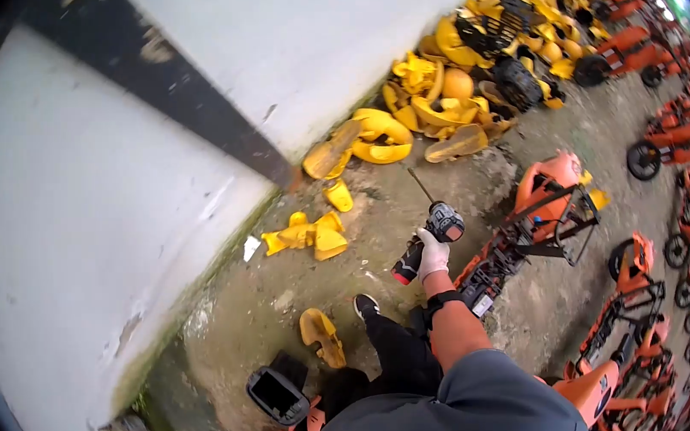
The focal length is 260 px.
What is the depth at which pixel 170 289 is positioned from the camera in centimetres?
97.6

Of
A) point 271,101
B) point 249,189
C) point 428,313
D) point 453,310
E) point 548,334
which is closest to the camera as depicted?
point 453,310

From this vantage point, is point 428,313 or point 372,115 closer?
point 428,313

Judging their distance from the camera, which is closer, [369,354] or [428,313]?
[428,313]

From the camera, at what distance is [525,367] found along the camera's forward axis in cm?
111.9

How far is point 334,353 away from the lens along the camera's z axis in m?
1.204

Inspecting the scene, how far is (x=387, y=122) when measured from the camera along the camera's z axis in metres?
1.243

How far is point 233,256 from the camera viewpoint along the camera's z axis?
1.304 meters

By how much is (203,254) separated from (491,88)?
1707mm

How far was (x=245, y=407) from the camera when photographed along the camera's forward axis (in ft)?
3.993

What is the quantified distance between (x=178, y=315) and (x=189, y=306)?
0.312ft

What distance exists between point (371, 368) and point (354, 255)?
2.018 ft

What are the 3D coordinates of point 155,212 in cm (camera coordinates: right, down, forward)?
(-54.1, -1.1, 60.9)

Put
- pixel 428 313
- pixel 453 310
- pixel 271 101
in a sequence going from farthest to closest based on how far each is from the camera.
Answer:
pixel 271 101 → pixel 428 313 → pixel 453 310

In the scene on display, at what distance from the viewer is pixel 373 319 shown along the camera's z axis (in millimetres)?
1165

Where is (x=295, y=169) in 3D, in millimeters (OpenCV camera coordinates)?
(-240, -221, 1245)

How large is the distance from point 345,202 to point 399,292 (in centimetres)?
53.1

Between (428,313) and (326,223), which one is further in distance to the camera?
(326,223)

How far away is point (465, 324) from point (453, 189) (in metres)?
1.041

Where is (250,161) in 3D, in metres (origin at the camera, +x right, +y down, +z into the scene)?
(-0.320, -0.185, 0.844)

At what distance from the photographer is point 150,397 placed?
1258 mm

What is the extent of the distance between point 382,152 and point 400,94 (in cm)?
34.1

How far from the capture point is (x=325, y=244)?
47.12 inches
